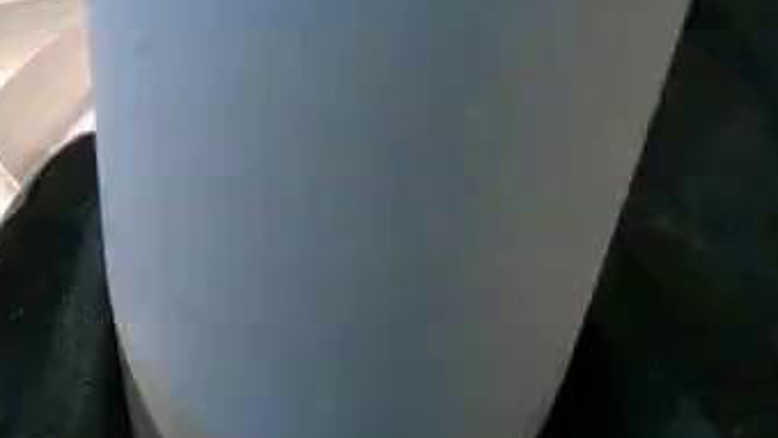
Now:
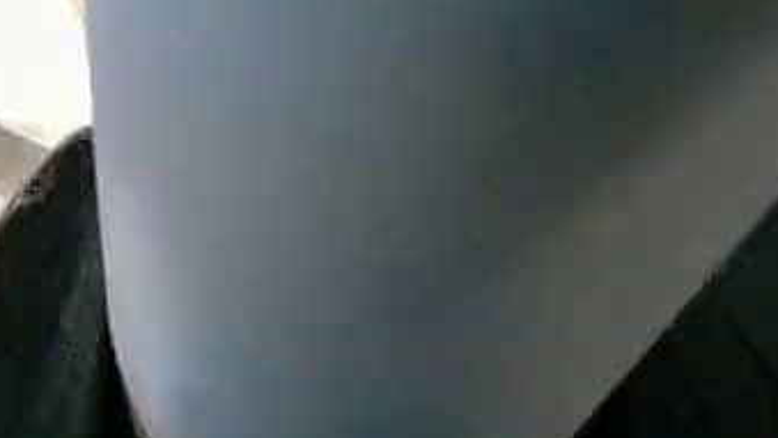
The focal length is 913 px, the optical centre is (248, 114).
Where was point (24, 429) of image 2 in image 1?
on the gripper
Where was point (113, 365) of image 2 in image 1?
on the gripper
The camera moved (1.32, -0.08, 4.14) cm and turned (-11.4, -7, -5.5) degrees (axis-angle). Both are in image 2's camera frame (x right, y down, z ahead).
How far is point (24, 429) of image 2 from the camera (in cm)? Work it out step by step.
In image 1: it moves with the camera, so can't triangulate
Depth ≈ 6.2 cm
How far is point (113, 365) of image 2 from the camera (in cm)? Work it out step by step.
In image 1: it moves with the camera, so can't triangulate
Depth ≈ 7.7 cm
